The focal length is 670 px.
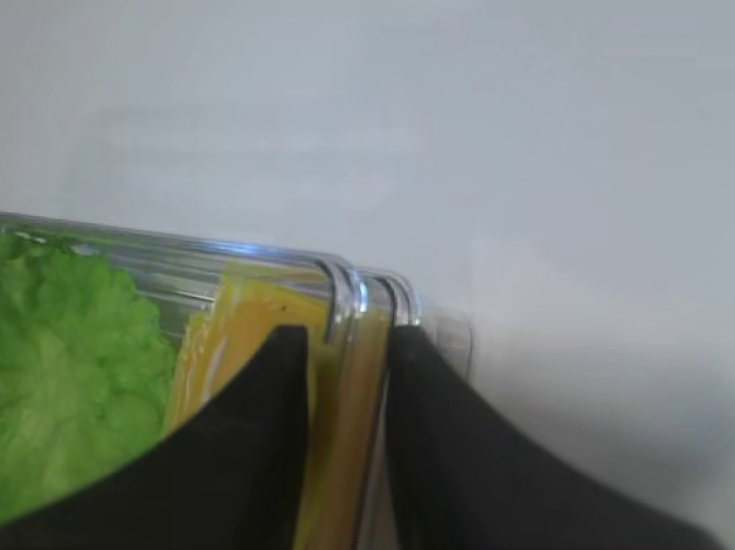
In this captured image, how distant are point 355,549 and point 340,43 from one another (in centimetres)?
17.1

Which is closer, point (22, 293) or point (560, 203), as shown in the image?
point (560, 203)

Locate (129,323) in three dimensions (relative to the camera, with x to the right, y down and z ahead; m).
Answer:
(-0.082, 0.017, 0.230)

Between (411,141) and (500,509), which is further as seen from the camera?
(411,141)

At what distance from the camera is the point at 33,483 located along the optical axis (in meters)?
0.24

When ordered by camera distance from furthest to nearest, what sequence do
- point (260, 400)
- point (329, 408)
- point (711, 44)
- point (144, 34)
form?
point (144, 34), point (711, 44), point (329, 408), point (260, 400)

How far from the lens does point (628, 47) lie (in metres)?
0.18

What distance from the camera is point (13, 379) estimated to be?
24.8cm

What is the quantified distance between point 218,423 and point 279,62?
0.20 metres

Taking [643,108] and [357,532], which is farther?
[643,108]

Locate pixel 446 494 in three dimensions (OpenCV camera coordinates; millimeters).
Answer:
(8, 21, 67)

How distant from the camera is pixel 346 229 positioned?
0.23 metres

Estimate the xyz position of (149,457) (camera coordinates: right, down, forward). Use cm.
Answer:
(-2.4, 2.0, 7.5)

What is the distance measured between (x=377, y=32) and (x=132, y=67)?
0.14m

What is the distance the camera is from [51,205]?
33.2cm

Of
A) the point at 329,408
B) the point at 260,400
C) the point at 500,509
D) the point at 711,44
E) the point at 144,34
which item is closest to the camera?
the point at 500,509

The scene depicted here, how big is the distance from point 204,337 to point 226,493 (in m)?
0.15

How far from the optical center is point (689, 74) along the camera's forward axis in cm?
17.3

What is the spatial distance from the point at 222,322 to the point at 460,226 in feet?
0.25

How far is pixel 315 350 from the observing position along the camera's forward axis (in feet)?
0.45

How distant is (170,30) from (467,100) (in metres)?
0.16

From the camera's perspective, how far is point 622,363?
0.17 metres

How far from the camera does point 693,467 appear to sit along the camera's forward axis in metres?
0.16
